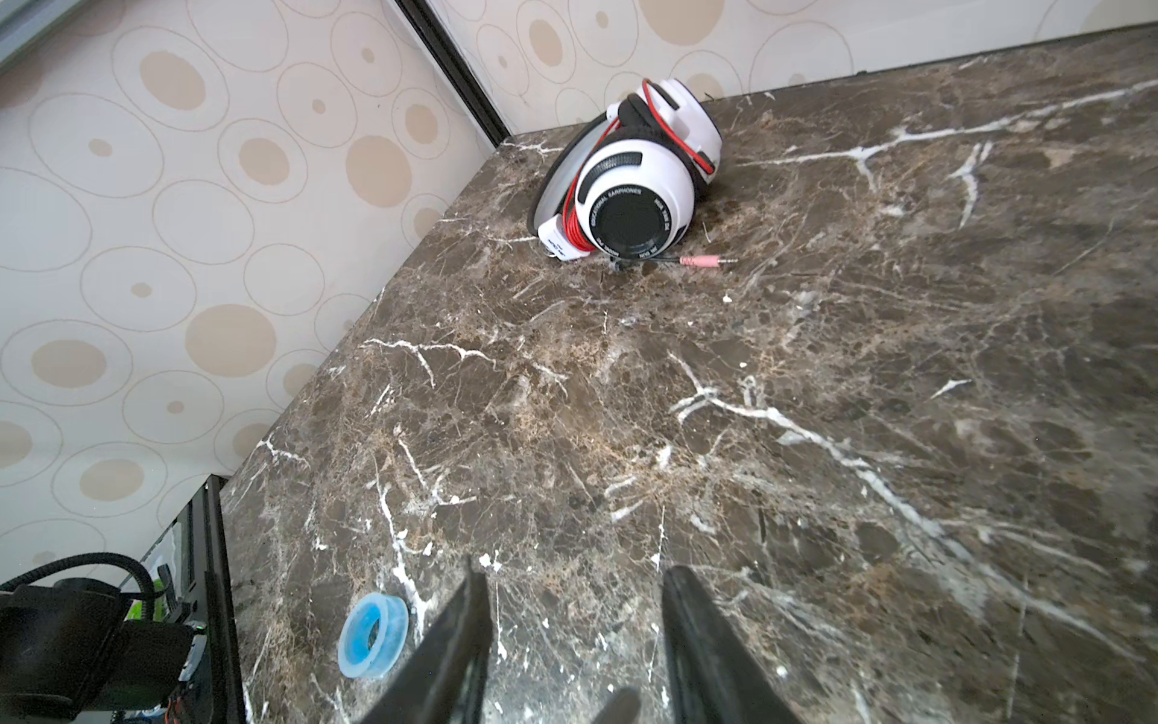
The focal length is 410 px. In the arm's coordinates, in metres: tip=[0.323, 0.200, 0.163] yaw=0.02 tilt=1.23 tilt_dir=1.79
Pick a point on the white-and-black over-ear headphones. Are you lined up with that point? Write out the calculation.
White-and-black over-ear headphones: at (633, 172)
Where the gripper would land, going straight down: (725, 658)
Offset right in the picture ≈ 0.021 m (measured parallel to the ground, though from here the point appears left of the landing spot)
Offset up in the picture ≈ 0.269 m
Picture right, in the arm's axes = (cos(yaw), sin(yaw)) = (cos(0.02), sin(0.02)) = (1.000, 0.020)
Picture up, in the arm's axes = (-sin(yaw), cos(yaw)) = (-0.020, 1.000)
Move = offset right × picture right + offset up × picture up = 0.021 × (1.000, 0.020) + 0.269 × (-0.020, 1.000) = (0.016, 0.269) m
New position = tip + move = (0.323, 0.200) + (0.016, 0.269) = (0.339, 0.469) m
Distance to move = √(0.016² + 0.269²) = 0.269 m
Lined up (within 0.02 m)? 0.269 ≥ 0.02, so no
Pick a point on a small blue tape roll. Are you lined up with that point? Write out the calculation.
Small blue tape roll: at (368, 647)
Where the gripper would land, going straight down: (725, 658)
Offset right in the picture ≈ -0.260 m
Offset up in the picture ≈ 0.023 m
Picture right, in the arm's axes = (cos(yaw), sin(yaw)) = (cos(0.02), sin(0.02)) = (1.000, 0.020)
Picture up, in the arm's axes = (-sin(yaw), cos(yaw)) = (-0.020, 1.000)
Move = offset right × picture right + offset up × picture up = -0.260 × (1.000, 0.020) + 0.023 × (-0.020, 1.000) = (-0.260, 0.018) m
New position = tip + move = (0.323, 0.200) + (-0.260, 0.018) = (0.063, 0.218) m
Distance to move = √((-0.260)² + 0.018²) = 0.261 m
Lined up (within 0.02 m)? 0.261 ≥ 0.02, so no
